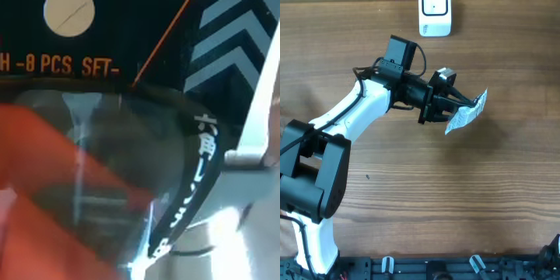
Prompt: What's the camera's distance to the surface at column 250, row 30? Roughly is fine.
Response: It's about 4 inches away.

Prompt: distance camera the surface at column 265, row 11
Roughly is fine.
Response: About 4 inches from the camera.

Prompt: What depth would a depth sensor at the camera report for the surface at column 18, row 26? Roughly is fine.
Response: 3 inches, roughly.

